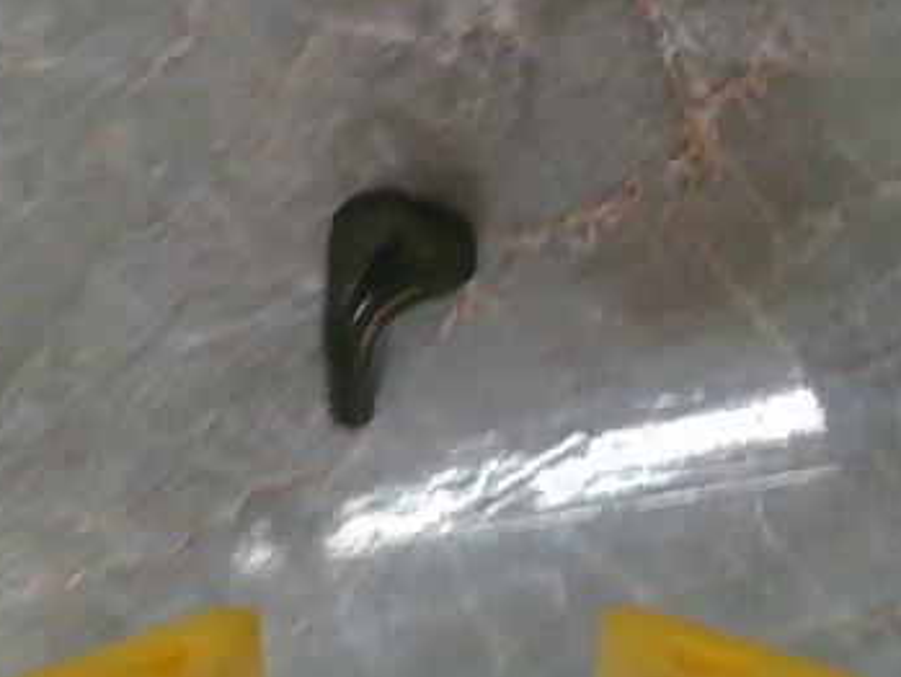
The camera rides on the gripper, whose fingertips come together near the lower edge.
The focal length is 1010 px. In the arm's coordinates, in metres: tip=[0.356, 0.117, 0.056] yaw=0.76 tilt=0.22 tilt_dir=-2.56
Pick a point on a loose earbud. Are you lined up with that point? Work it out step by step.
Loose earbud: at (385, 285)
Going straight down, the gripper lands at: (492, 444)
Offset right in the picture ≈ -0.011 m
Offset up in the picture ≈ 0.024 m
Picture right, in the arm's axes = (cos(yaw), sin(yaw)) = (cos(0.76), sin(0.76)) = (0.725, 0.689)
Picture up, in the arm's axes = (-sin(yaw), cos(yaw)) = (-0.689, 0.725)
Move = offset right × picture right + offset up × picture up = -0.011 × (0.725, 0.689) + 0.024 × (-0.689, 0.725) = (-0.025, 0.010) m
New position = tip + move = (0.356, 0.117) + (-0.025, 0.010) = (0.331, 0.127) m
Length of the move = √((-0.025)² + 0.010²) = 0.027 m
Lined up (within 0.02 m)? 0.027 ≥ 0.02, so no
